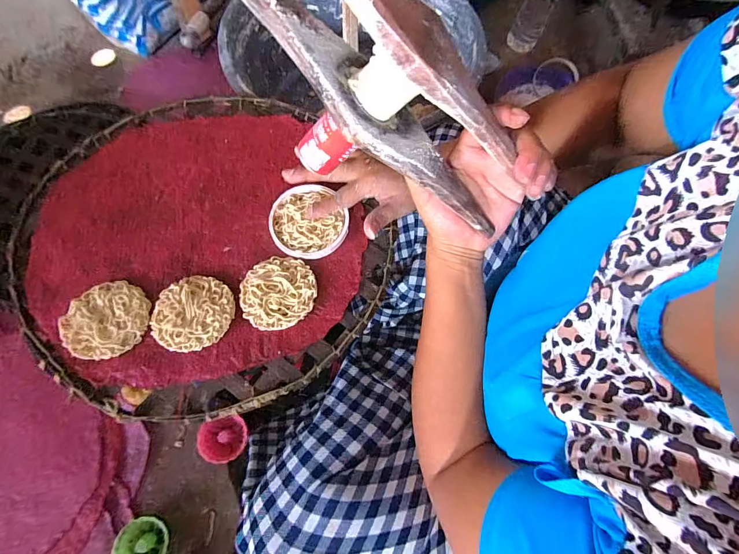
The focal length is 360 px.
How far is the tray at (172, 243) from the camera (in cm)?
39.0
